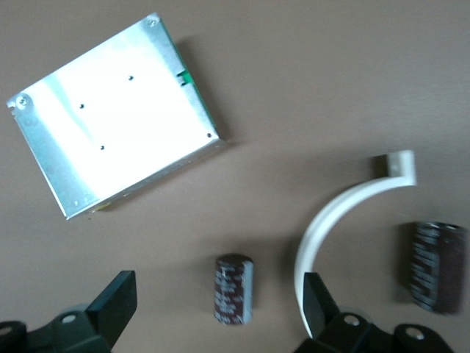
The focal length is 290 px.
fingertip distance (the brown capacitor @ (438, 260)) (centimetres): 15.7
